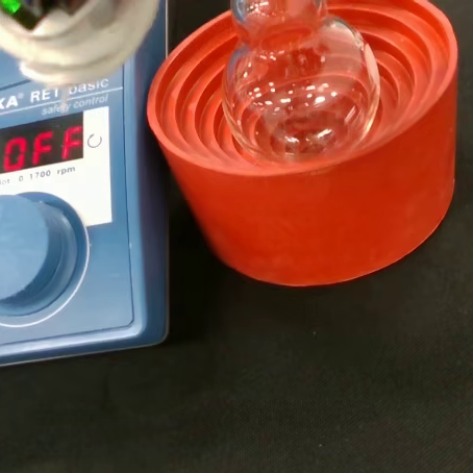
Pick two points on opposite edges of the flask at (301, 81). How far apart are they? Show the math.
True size ≈ 4.7 cm
Opposite edges: (223, 81), (378, 81)
Size in the image = 378 - 223 = 155 px
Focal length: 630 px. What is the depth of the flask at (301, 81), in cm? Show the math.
Distance = focal length * true size / size in the image = 630 * 4.7 / 155 = 19.1 cm
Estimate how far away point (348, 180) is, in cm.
16.8
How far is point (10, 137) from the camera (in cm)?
20.4
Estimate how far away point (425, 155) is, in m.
0.177
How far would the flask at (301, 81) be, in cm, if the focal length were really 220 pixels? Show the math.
Distance = focal length * true size / size in the image = 220 * 4.7 / 155 = 6.7 cm
